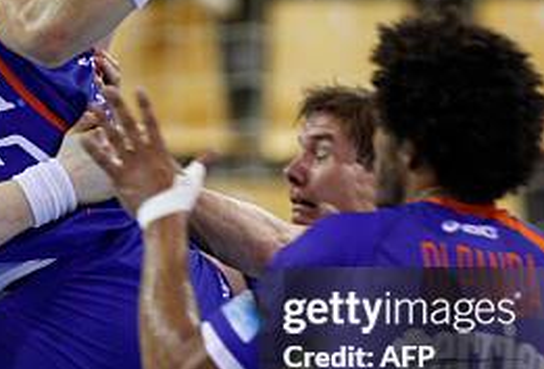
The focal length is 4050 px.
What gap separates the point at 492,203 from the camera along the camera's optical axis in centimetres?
776

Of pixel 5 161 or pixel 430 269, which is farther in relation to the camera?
pixel 5 161

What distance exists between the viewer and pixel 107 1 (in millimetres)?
8665

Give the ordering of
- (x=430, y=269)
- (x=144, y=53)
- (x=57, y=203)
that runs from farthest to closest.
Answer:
(x=144, y=53)
(x=57, y=203)
(x=430, y=269)

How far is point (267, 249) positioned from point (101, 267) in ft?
1.66

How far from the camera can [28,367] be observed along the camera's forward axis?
9.29 meters

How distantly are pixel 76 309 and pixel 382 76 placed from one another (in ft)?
5.88

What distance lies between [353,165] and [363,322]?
223 cm

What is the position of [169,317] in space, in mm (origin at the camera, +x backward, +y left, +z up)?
(-7545, 190, -248)

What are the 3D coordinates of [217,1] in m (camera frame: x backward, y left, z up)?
(-19.66, 0.26, 0.89)

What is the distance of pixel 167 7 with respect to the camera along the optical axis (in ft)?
65.1

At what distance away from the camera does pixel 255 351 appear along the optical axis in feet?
24.6

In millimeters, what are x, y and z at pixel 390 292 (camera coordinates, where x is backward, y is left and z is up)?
(-7589, -222, -203)

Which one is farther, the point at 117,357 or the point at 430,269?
the point at 117,357

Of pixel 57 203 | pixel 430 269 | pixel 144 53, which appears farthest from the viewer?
pixel 144 53

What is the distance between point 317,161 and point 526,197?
29.6 ft

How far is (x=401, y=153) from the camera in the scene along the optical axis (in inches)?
304

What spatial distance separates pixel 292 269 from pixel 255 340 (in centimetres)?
15

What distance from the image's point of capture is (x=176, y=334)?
7.53 meters

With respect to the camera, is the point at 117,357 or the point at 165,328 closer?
the point at 165,328

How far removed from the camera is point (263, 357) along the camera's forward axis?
756cm

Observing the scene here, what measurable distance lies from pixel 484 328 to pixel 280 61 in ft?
40.7

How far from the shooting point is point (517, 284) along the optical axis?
7643 mm
